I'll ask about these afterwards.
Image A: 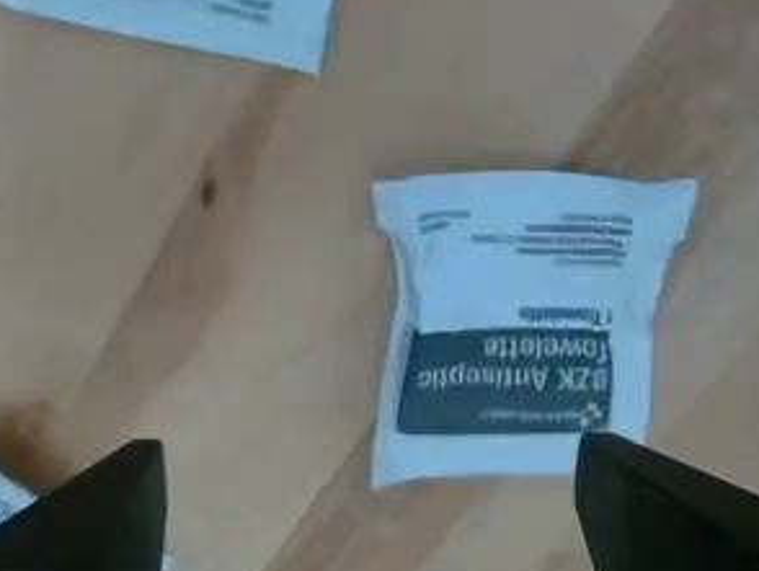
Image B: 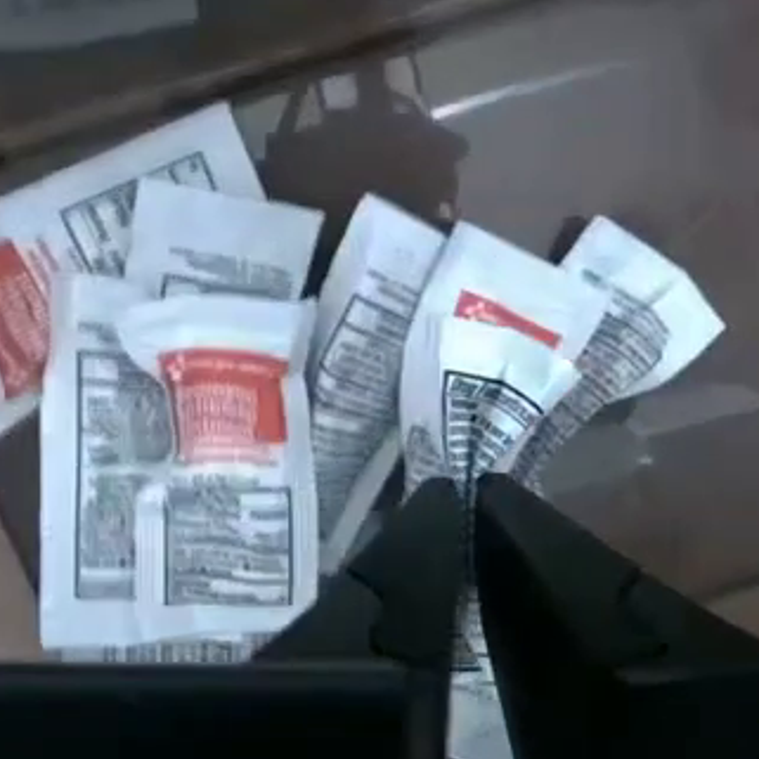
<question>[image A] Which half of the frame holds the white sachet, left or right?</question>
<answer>Right</answer>
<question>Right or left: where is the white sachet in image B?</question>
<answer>Left</answer>
